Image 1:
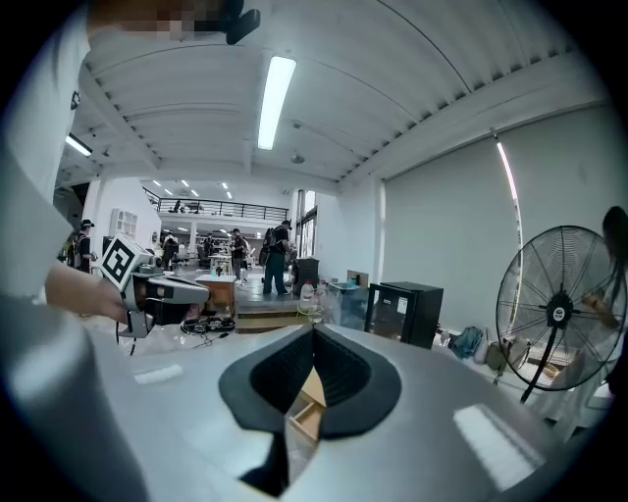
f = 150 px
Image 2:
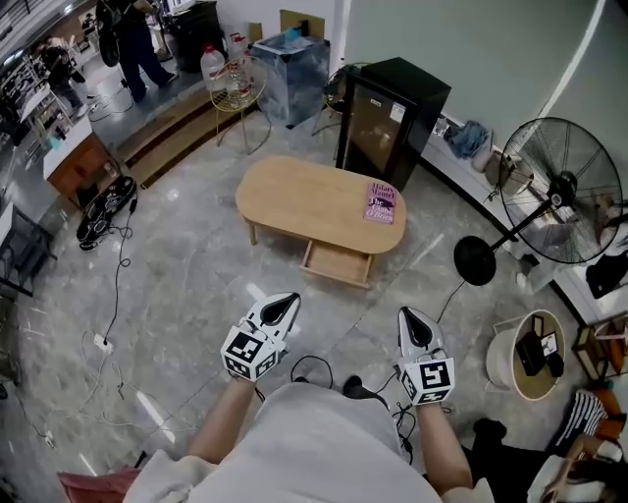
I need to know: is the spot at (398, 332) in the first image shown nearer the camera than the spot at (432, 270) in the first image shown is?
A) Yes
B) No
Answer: A
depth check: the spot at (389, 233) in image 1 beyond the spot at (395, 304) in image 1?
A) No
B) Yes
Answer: B
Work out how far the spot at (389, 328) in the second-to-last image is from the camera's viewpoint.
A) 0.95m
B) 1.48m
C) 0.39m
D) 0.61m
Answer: A
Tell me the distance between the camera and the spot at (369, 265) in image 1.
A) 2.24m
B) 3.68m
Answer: A
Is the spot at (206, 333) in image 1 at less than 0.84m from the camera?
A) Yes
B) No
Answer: B
